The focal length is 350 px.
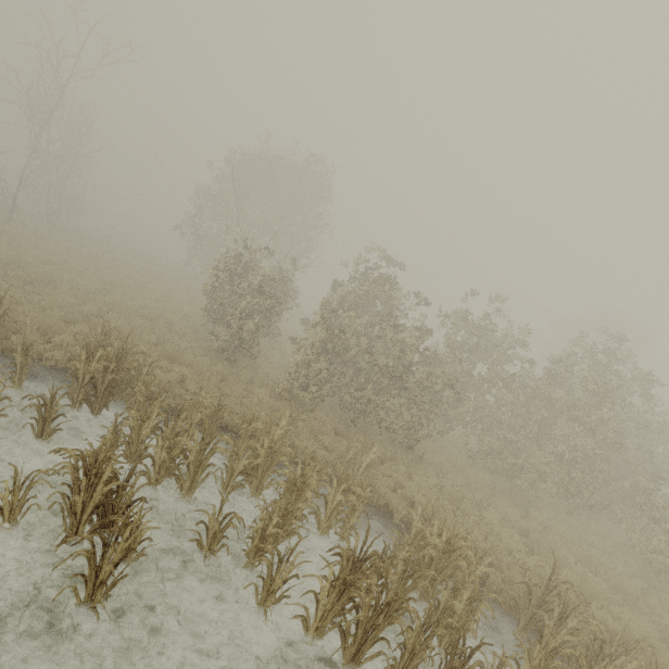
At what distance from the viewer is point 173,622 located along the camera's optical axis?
5001 mm

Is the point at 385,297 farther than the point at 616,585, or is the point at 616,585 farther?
the point at 385,297

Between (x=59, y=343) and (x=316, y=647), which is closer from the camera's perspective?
(x=316, y=647)

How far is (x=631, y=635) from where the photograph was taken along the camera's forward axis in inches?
296

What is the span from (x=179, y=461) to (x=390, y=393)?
676cm

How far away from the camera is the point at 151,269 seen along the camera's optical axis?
1129 inches

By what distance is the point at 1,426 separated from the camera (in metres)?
6.97

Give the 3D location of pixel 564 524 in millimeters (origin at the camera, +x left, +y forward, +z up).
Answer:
(-7937, 12076, -6568)

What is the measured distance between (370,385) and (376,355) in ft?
4.91

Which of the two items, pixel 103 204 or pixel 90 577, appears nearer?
pixel 90 577

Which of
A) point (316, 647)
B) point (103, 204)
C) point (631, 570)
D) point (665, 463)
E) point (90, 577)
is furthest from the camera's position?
point (103, 204)

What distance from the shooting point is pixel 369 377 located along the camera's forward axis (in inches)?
534

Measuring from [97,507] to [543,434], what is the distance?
47.5ft

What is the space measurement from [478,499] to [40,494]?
36.8 ft

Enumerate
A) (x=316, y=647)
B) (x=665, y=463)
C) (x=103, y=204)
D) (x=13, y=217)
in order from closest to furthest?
(x=316, y=647), (x=665, y=463), (x=13, y=217), (x=103, y=204)

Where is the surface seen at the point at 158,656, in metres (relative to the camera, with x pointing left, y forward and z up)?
(2.37, 4.58, -4.31)

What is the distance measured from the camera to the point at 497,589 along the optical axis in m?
7.88

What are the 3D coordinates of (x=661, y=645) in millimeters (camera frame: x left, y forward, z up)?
(-7054, 7527, -6716)

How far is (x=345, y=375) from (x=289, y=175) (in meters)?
20.9

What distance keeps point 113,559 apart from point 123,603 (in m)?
1.11

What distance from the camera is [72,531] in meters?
5.20

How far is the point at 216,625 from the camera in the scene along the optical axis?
17.0 ft

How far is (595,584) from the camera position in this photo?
358 inches
